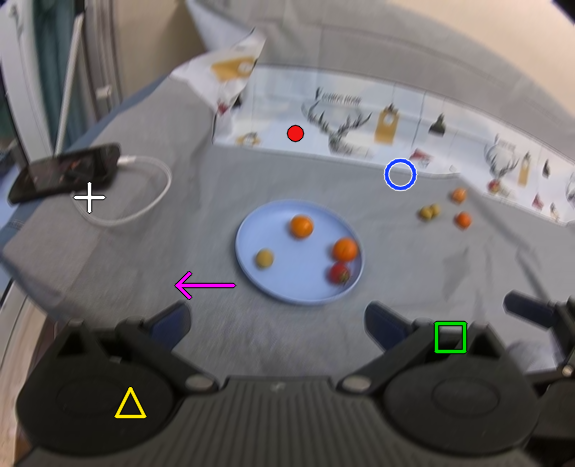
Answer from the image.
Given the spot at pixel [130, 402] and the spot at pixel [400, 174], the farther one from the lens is the spot at pixel [400, 174].
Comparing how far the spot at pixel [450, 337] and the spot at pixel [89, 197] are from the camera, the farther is the spot at pixel [89, 197].
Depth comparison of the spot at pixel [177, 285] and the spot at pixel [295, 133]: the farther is the spot at pixel [295, 133].
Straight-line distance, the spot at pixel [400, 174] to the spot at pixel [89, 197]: 0.645 m.
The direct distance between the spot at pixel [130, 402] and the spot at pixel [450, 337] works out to 0.105 m.
